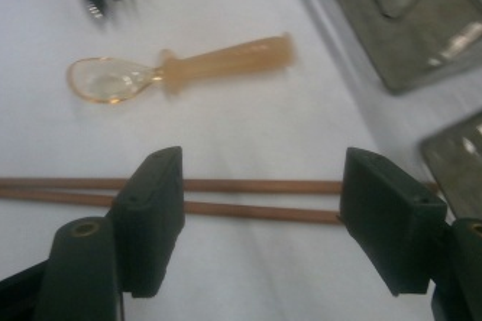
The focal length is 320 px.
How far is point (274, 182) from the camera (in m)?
0.18
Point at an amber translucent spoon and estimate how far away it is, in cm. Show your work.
Location: (107, 78)
Edges: (70, 84), (291, 58)
Apparent size = √((291 - 70)² + (84 - 58)²) = 223 px
Actual size ≈ 13.6 cm
Depth = focal length · actual size / apparent size = 320 · 13.6 / 223 = 19.5 cm
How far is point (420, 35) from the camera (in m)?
0.17
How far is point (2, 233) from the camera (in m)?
0.15
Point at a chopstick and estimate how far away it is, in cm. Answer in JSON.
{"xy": [214, 208], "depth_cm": 17.1}
